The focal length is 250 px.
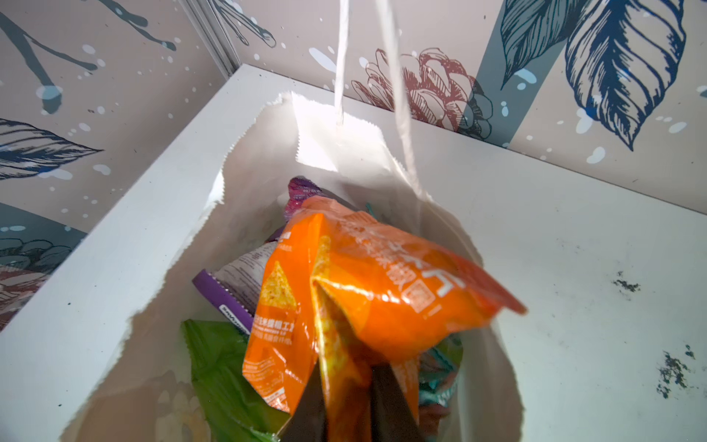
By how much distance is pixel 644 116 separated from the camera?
30.9 cm

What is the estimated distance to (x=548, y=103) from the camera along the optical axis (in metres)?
0.35

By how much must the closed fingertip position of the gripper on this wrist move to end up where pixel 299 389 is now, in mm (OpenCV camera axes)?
(-20, 12, 1)

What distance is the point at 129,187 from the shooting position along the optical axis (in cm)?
53.3

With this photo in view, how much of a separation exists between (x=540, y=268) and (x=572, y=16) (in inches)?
11.03

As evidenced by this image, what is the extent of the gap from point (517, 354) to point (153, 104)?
75.2cm

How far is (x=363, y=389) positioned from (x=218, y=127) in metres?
0.56

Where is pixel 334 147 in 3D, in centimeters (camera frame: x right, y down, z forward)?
(-1.2, -4.5, 17.2)

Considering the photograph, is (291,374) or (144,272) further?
(144,272)

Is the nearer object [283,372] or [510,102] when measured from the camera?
[283,372]

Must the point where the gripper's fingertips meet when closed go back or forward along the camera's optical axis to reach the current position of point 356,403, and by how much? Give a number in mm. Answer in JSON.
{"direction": "back", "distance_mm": 24}

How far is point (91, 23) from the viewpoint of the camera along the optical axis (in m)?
0.40

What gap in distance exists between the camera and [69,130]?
422 millimetres

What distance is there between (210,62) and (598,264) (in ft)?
2.67

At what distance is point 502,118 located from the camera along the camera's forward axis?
0.40m

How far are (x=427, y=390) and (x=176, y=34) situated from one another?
699 mm

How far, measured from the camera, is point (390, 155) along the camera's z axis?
143 mm

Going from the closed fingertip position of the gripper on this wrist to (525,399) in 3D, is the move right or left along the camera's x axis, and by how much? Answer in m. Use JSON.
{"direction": "right", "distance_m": 0.199}

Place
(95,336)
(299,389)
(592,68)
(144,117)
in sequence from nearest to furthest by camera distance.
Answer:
(299,389) < (592,68) < (95,336) < (144,117)

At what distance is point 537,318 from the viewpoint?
312 mm

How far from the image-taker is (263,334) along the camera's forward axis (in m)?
0.11

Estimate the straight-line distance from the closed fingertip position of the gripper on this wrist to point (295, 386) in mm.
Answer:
25

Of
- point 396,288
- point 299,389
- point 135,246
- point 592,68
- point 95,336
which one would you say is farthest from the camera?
point 135,246

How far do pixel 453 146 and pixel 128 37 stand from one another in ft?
1.99

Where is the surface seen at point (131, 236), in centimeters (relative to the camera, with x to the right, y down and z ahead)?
(-38.3, 3.1, 42.8)

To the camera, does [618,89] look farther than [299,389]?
Yes

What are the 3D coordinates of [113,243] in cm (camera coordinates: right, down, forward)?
(-41.3, 4.3, 42.6)
